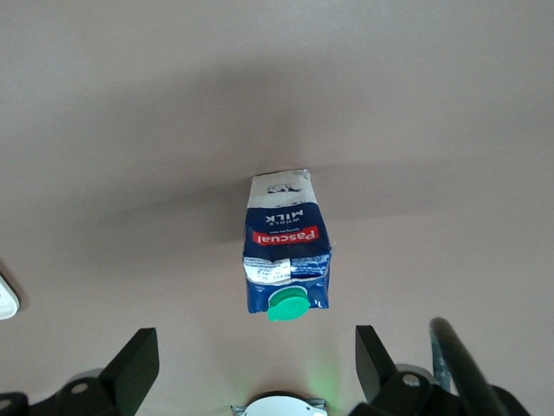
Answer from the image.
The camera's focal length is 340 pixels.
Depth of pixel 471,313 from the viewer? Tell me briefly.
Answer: The depth is 54cm.
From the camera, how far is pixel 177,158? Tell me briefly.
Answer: 43cm or so.
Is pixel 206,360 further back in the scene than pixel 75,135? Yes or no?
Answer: yes
